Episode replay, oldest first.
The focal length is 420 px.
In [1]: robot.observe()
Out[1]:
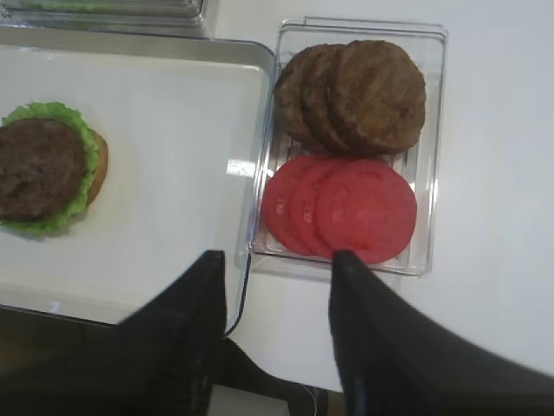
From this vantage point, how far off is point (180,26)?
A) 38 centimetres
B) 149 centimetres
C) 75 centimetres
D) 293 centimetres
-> A) 38 centimetres
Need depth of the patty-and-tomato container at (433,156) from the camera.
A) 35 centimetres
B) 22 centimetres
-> A) 35 centimetres
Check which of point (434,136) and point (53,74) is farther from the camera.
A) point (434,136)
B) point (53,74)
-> B) point (53,74)
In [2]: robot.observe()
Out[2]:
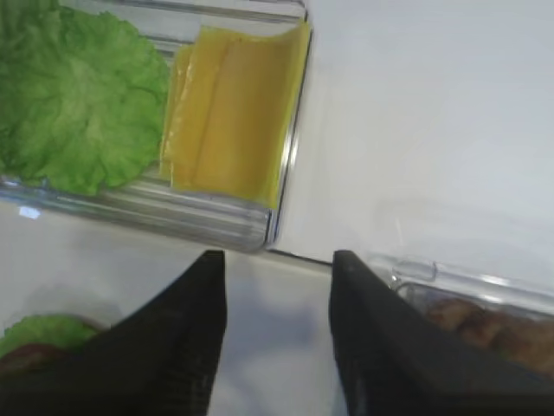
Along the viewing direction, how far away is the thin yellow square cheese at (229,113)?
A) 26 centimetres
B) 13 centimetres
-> A) 26 centimetres
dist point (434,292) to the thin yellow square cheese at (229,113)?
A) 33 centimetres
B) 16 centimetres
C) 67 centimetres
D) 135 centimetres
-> B) 16 centimetres
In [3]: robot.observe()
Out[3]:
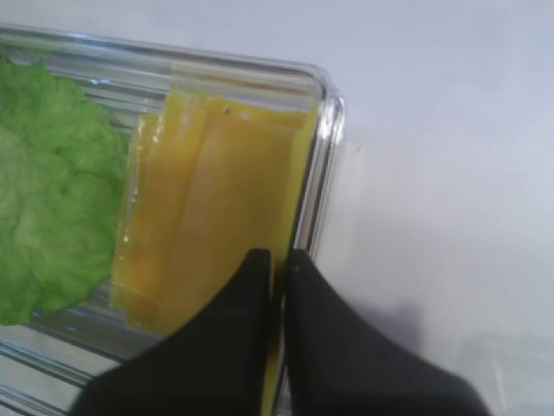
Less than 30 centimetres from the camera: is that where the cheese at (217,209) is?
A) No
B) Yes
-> B) Yes
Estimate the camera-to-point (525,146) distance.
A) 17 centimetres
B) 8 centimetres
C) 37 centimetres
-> A) 17 centimetres
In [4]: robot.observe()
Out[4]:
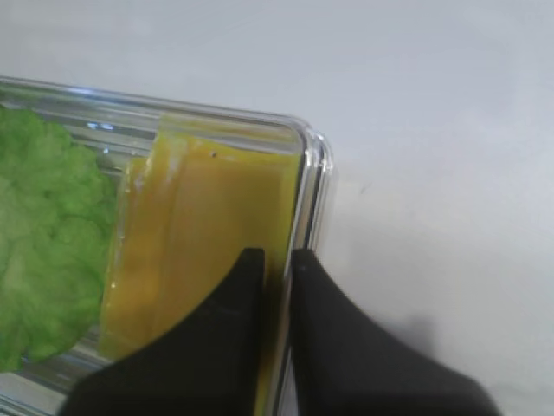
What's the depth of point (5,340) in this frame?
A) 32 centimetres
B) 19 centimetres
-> B) 19 centimetres
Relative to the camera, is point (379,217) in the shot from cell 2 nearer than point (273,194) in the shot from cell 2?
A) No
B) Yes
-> A) No
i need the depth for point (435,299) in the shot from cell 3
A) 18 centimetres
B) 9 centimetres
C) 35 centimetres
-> A) 18 centimetres
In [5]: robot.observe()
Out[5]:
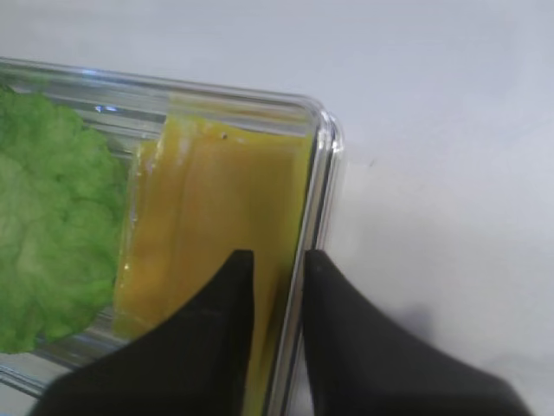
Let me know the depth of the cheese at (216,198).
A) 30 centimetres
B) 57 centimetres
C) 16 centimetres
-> C) 16 centimetres
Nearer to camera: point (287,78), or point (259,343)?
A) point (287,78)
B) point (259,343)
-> B) point (259,343)
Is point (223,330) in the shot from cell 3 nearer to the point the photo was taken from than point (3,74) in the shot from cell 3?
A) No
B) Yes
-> B) Yes
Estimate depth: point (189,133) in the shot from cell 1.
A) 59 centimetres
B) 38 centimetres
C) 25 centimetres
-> B) 38 centimetres
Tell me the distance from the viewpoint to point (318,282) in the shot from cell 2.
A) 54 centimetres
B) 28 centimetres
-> B) 28 centimetres
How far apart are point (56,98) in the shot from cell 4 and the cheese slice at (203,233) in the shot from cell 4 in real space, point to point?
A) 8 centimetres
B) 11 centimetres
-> B) 11 centimetres
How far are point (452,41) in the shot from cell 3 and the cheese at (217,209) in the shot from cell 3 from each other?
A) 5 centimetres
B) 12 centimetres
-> B) 12 centimetres
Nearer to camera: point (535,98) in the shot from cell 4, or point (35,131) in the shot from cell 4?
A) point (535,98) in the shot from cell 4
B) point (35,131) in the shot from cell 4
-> A) point (535,98) in the shot from cell 4
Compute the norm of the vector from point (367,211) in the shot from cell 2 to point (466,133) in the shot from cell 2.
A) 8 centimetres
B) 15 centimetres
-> A) 8 centimetres
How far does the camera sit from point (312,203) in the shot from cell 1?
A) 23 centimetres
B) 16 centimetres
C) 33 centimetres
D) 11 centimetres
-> C) 33 centimetres
